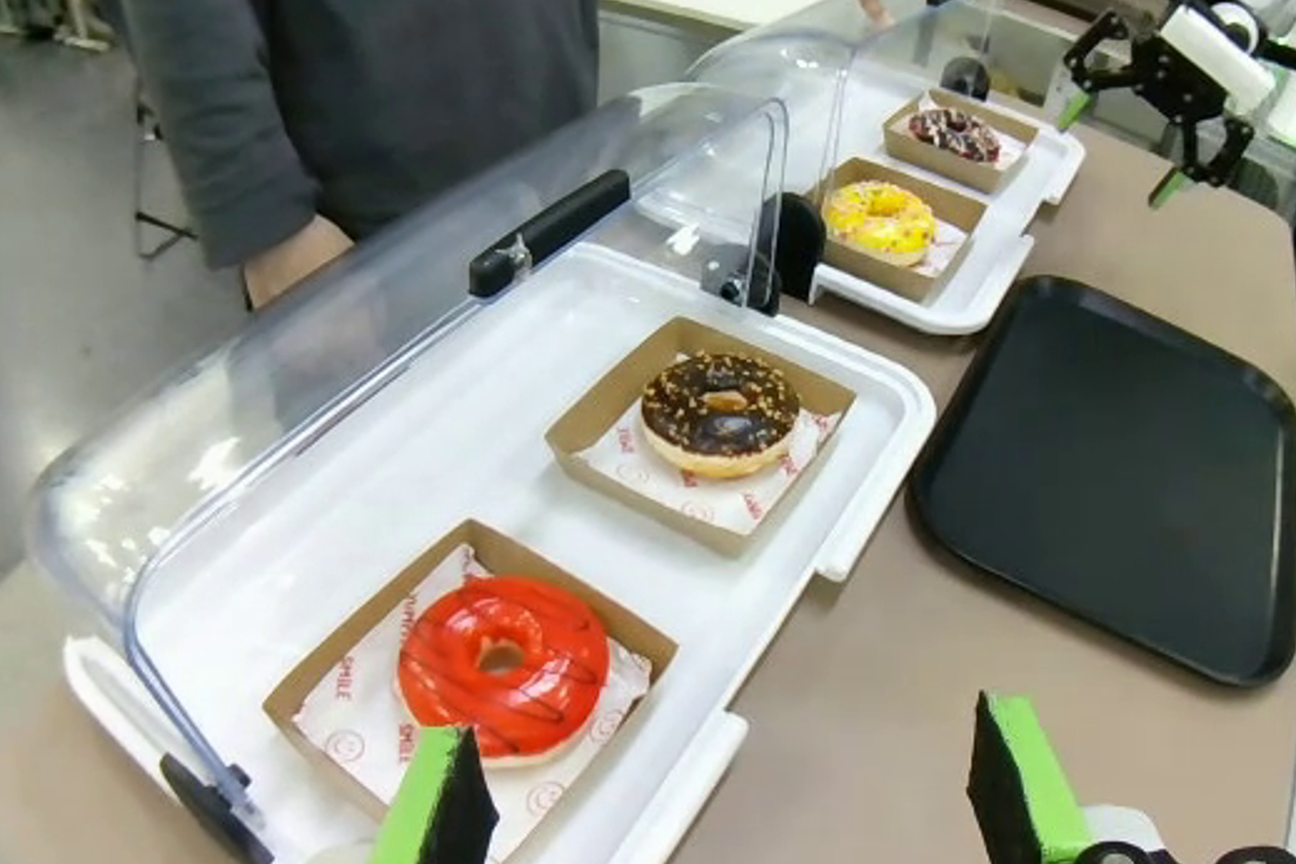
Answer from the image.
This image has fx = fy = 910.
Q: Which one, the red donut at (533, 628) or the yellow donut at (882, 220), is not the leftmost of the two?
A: the yellow donut
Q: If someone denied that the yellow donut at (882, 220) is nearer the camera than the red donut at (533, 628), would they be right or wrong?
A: right
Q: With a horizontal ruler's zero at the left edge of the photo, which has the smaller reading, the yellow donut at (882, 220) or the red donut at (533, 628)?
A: the red donut
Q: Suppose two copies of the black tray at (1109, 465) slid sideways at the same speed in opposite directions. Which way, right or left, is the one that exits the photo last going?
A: left
